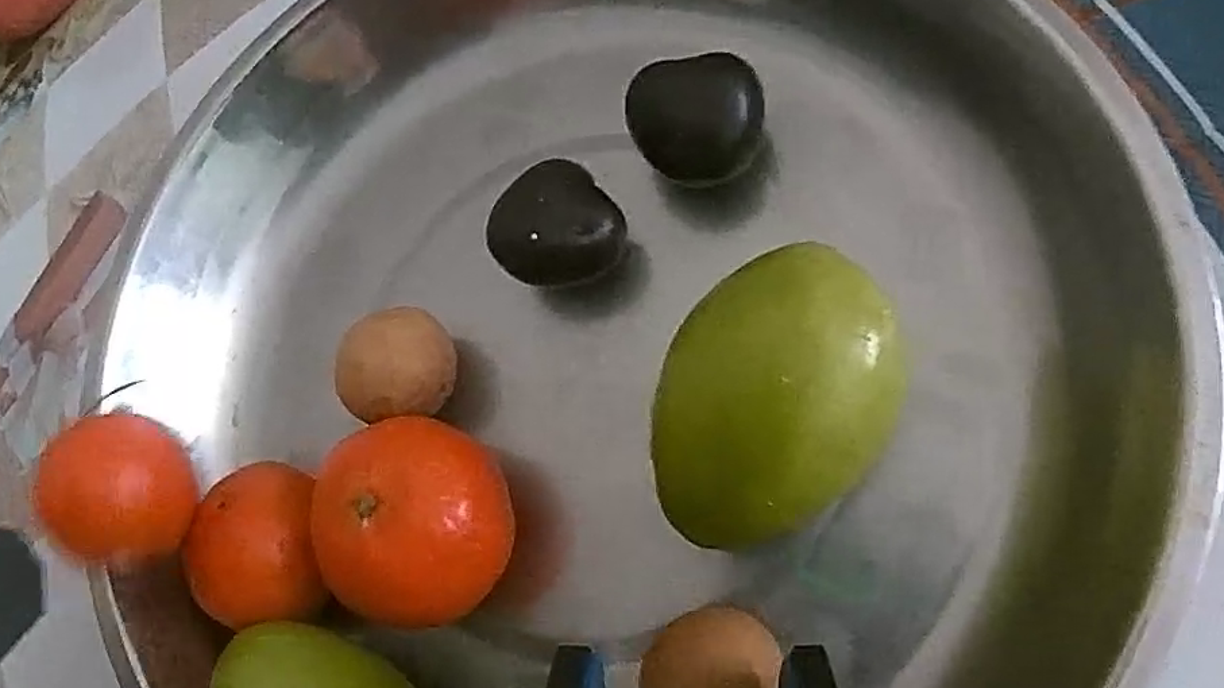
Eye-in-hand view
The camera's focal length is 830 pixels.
If a banner gradually covered the image from the bottom up, which of the green mango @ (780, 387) or the small dark fruit @ (698, 107) would be hidden first? Answer: the green mango
Starting a slow downward pan at the top of the picture, which would a viewer see before the other: the green mango or the small dark fruit @ (698, 107)? Answer: the small dark fruit
